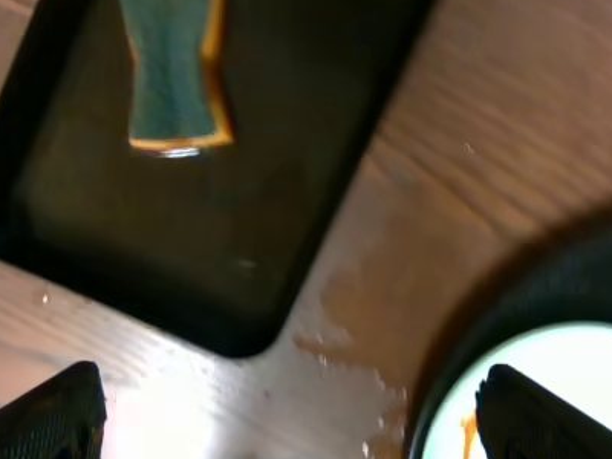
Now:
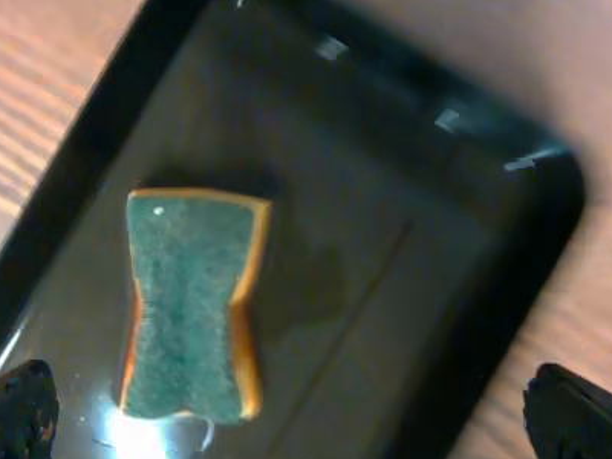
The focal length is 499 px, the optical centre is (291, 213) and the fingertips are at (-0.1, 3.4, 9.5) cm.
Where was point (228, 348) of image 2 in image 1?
[202, 85]
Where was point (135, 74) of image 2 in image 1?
out of view
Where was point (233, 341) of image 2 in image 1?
[205, 82]
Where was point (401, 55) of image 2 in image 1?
out of view
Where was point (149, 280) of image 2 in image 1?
[139, 39]
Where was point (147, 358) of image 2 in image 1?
[145, 95]
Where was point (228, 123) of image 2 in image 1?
out of view
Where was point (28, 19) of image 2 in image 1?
out of view
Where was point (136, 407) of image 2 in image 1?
[141, 133]
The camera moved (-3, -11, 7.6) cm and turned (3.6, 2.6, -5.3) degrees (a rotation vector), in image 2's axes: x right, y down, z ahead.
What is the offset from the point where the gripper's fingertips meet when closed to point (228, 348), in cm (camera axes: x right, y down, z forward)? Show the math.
In image 1: (202, 85)
Lens distortion: small
With the camera's turn undone = (202, 85) rotated by (-3.6, -2.6, 5.3) degrees = (191, 108)
Shift in y = 108 - 348 = -240 px
Pixels from centre = 108 - 213 = -105 px
Depth = (focal length · move down - pixels from centre · move ahead) / shift = (499 · (-11) - (-105) · 7.6) / (-240) = (-5489 - (-798)) / (-240) = -4691 / (-240) = 19.5 cm
Right of the camera = (x - centre x) · depth / focal length = (228 - 291) · 19.5 / 499 = -2.5 cm
Down from the camera = (y - centre y) · depth / focal length = (348 - 213) · 19.5 / 499 = 5.3 cm
Offset = (right, down, depth) - fingertips = (-2.5, 5.3, 19.5) - (-0.1, 3.4, 9.5) = (-2.4, 1.9, 10.0) cm
Would closing now pinch that exact spot? no
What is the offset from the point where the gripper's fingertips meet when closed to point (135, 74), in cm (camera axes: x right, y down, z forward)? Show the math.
In image 1: out of view, so can't triangulate
Depth ≈ 19.6 cm
Right of the camera = (x - centre x) · depth / focal length = (135 - 291) · 19.6 / 499 = -6.1 cm
Down from the camera = (y - centre y) · depth / focal length = (74 - 213) · 19.6 / 499 = -5.5 cm
Offset = (right, down, depth) - fingertips = (-6.1, -5.5, 19.6) - (-0.1, 3.4, 9.5) = (-6.0, -8.9, 10.1) cm
Would closing now pinch that exact spot? no
